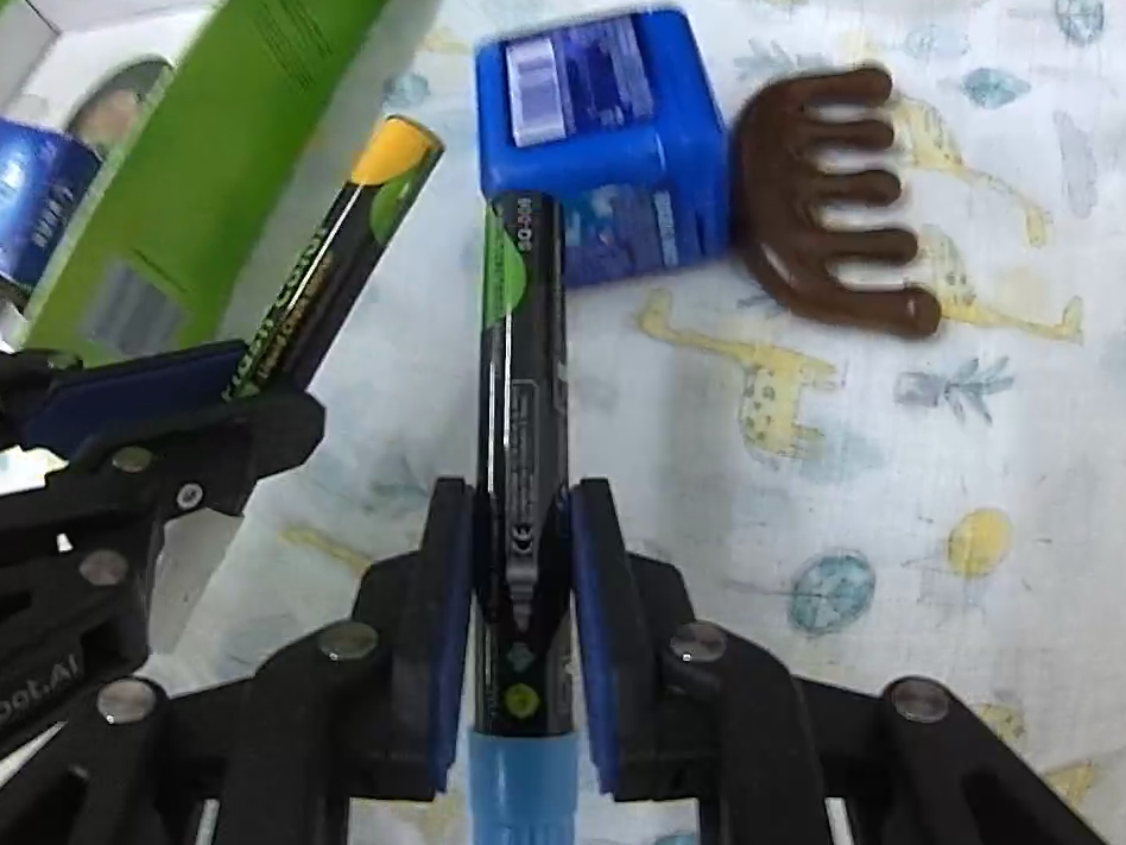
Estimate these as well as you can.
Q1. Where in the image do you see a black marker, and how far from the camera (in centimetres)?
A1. (x=520, y=397), 13 cm

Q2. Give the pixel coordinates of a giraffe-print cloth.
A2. (x=1058, y=493)

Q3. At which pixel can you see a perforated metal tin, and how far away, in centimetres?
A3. no perforated metal tin in this image

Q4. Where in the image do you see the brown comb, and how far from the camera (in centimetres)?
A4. (x=775, y=207), 19 cm

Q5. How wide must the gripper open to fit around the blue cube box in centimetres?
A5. 6 cm

